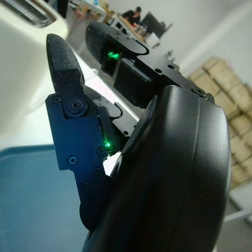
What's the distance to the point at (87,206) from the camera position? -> about 6.8 cm
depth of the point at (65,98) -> about 7.5 cm
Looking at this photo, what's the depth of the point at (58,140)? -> about 7.2 cm
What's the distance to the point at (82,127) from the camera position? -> about 7.4 cm
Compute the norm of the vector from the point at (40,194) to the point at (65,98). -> about 22.8 cm
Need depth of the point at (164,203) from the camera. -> about 5.1 cm
